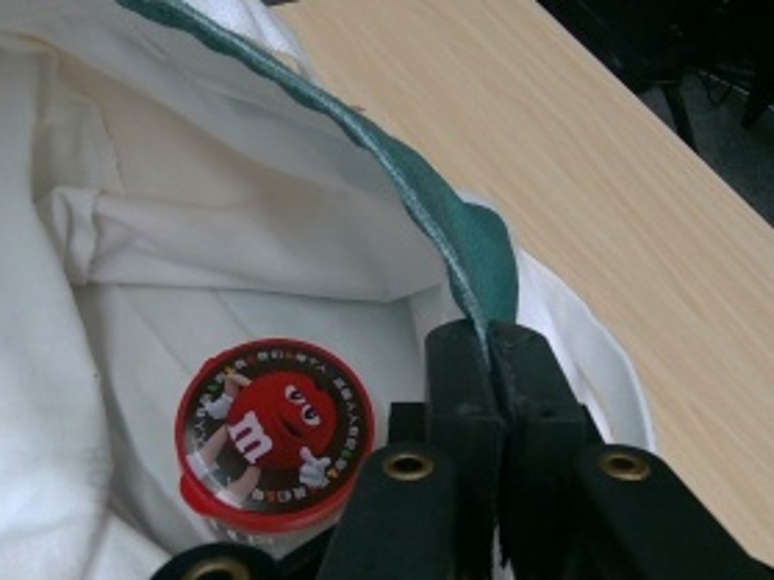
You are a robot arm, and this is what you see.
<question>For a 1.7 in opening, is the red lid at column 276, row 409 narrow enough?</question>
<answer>Nope.</answer>
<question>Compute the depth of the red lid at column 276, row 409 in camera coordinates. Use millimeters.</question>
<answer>Approximately 197 mm.</answer>
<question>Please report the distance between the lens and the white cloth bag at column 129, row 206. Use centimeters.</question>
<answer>About 27.6 cm.</answer>
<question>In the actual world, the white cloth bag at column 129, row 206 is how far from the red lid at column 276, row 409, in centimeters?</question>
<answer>Best guess: 14.4 cm.</answer>
